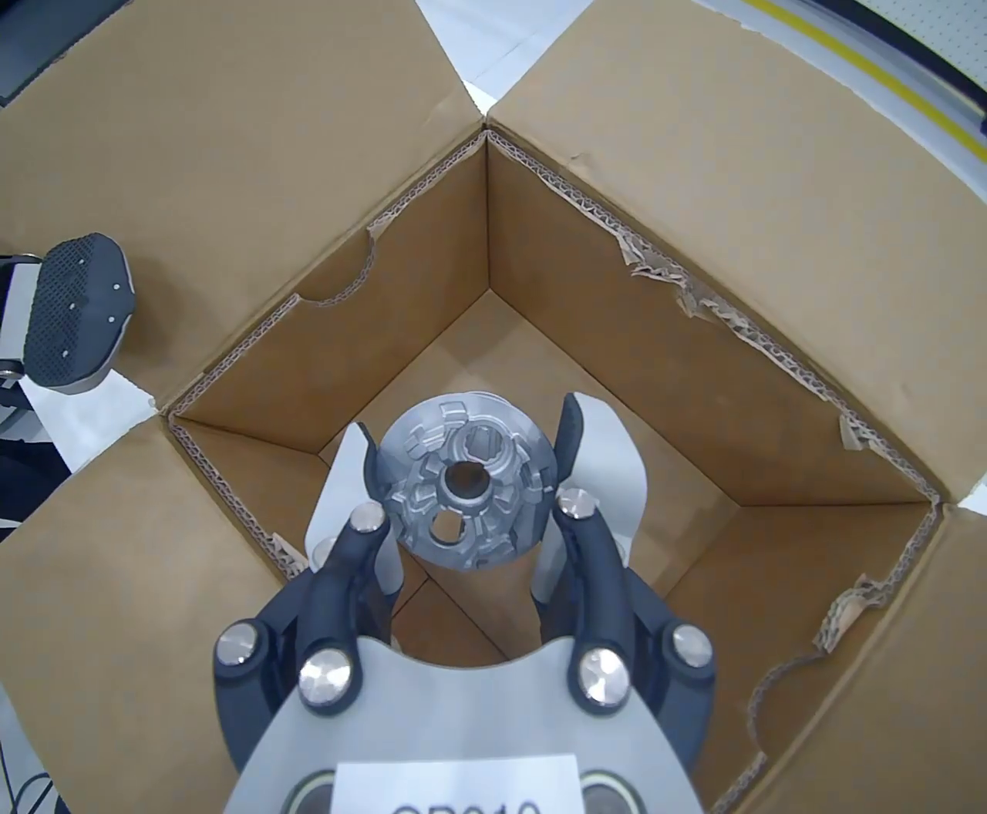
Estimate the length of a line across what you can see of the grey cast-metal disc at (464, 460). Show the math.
Physical span ≈ 5.3 cm
Opposite edges: (450, 394), (488, 566)
Span in pixels = √((488 - 450)² + (566 - 394)²) = 176 px
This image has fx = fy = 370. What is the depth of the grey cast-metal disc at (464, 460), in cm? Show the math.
Depth = focal length · physical span / span in pixels = 370 · 5.3 / 176 = 11.1 cm
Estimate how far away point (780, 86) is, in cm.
16.7
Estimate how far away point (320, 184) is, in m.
0.19
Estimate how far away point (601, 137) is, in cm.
18.8
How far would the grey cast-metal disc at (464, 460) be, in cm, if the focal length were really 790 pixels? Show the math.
Depth = focal length · physical span / span in pixels = 790 · 5.3 / 176 = 23.8 cm
